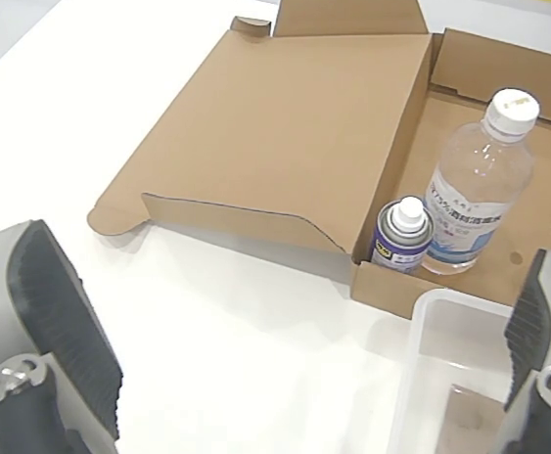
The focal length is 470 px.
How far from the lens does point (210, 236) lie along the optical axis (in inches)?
18.10

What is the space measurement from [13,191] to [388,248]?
1.296 feet

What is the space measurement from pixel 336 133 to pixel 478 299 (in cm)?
21.5

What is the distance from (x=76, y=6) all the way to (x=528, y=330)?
2.457ft

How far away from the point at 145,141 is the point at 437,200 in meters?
0.324

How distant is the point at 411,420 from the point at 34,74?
1.929 ft

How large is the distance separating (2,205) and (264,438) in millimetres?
356

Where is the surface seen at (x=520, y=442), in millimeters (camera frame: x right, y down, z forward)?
(40, 35, 74)

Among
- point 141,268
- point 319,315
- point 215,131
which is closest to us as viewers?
point 319,315

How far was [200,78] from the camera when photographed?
57.3 cm

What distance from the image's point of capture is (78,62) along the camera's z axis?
60.8 centimetres

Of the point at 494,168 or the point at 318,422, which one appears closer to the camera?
the point at 494,168

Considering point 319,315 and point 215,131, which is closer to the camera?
point 319,315

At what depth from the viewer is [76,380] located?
0.311 ft

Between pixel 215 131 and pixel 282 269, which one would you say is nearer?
pixel 282 269

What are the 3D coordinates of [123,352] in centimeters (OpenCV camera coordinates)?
(-12.9, 10.7, 40.2)

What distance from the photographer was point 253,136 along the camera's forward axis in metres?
0.484

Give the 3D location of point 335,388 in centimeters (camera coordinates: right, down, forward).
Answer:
(4.9, 13.2, 37.9)

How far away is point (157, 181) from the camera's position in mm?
479

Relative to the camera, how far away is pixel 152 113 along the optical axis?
0.552 metres

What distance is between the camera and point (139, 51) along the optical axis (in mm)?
615

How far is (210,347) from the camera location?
40.1cm

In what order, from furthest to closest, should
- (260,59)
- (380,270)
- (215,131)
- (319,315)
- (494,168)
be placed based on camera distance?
(260,59), (215,131), (319,315), (380,270), (494,168)
